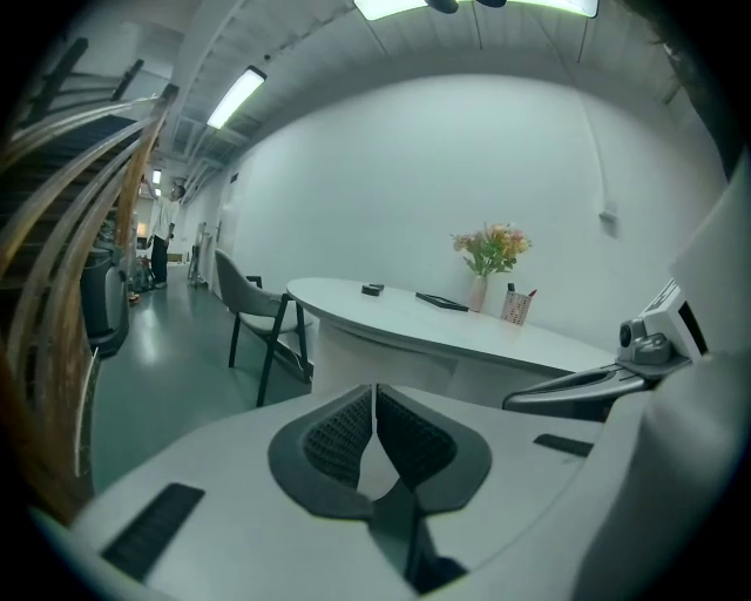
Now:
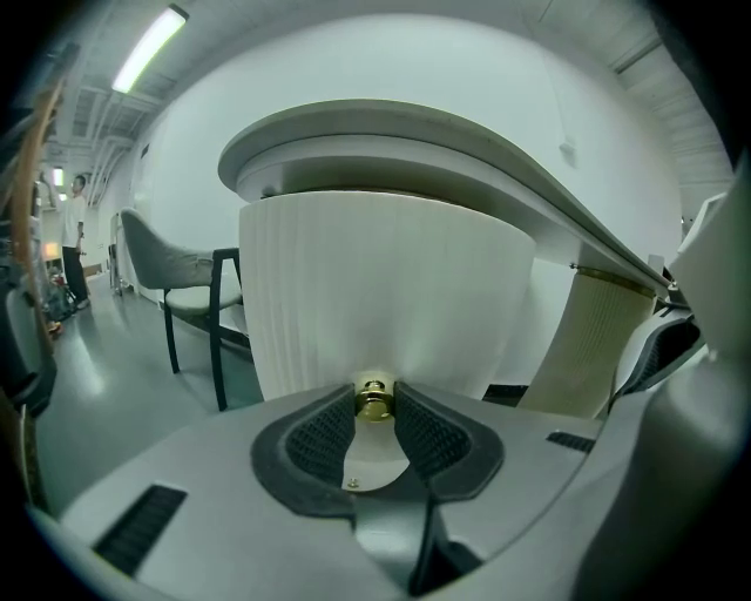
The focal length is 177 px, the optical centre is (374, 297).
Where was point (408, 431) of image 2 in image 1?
on the gripper
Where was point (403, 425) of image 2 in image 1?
on the gripper
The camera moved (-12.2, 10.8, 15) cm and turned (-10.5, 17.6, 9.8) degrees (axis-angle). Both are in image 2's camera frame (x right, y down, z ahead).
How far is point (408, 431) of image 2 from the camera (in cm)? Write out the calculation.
Match in image 1: it moves with the camera, so can't triangulate
Depth by eye ~ 8.5 cm
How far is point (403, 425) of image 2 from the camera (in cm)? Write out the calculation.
Match in image 1: it moves with the camera, so can't triangulate
Depth by eye ~ 9.2 cm
